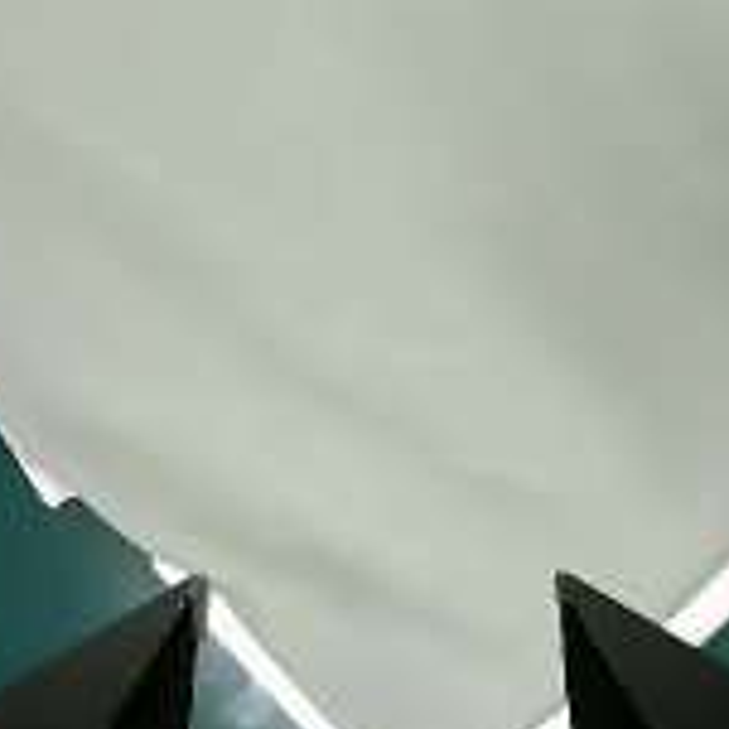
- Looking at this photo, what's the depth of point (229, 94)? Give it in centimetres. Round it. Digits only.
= 30
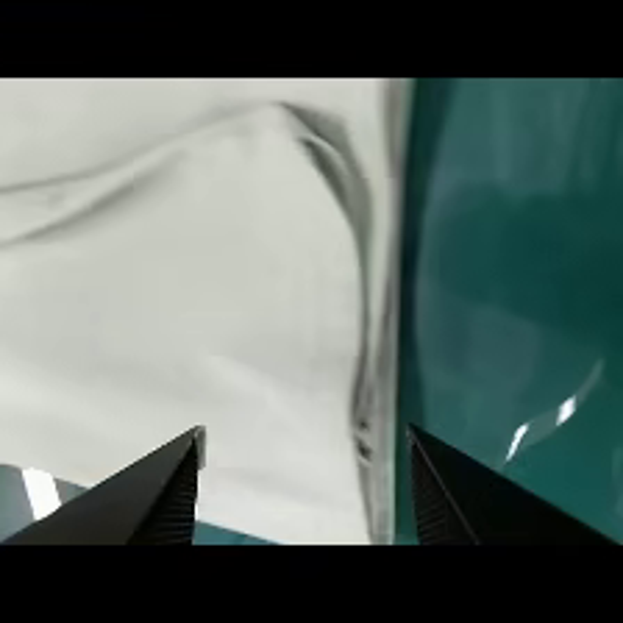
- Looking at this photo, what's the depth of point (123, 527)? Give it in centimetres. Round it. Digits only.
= 11
